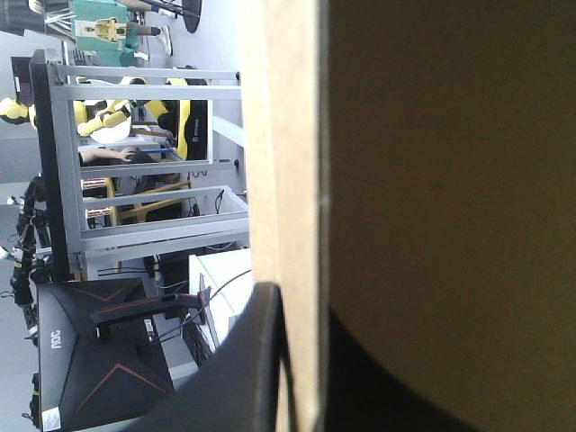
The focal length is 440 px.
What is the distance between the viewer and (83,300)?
1.877 m

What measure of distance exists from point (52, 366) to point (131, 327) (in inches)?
12.05

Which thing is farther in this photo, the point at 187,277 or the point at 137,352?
the point at 187,277

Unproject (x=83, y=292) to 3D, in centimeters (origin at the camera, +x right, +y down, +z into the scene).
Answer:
(-86.7, 42.5, 193.1)

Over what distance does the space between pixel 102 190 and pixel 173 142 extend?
0.829m

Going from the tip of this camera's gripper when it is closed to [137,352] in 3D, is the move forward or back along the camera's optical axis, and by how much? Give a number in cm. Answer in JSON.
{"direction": "forward", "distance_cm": 152.2}

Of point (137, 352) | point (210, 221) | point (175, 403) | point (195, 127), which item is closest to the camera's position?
point (175, 403)

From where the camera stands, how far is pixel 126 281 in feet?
6.724

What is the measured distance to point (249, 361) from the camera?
0.078 metres

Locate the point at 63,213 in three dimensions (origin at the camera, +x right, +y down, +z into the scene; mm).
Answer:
(-881, 81, 1788)

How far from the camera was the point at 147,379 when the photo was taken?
1525 mm

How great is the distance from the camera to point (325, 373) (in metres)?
0.074

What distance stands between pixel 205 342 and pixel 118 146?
10.123 feet

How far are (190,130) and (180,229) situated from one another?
193.4 centimetres

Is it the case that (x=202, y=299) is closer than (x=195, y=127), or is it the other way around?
(x=202, y=299)

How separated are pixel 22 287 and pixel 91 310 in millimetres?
419

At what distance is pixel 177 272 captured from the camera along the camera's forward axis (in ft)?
8.420

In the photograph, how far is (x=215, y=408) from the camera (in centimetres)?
6.3

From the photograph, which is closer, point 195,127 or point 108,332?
point 108,332

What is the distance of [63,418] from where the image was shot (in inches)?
53.55

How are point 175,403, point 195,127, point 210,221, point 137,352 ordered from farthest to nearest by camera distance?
point 195,127 → point 210,221 → point 137,352 → point 175,403

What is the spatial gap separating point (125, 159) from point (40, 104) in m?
2.925

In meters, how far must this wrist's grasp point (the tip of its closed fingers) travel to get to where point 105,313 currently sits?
1.757

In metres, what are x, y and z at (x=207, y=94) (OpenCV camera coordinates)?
(-0.372, -0.479, 2.145)

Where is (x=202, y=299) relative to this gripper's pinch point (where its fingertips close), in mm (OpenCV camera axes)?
(-338, 404, 1715)

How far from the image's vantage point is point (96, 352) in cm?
161.8

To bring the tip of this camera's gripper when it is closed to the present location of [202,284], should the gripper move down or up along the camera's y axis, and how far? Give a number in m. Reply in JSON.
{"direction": "down", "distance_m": 0.356}
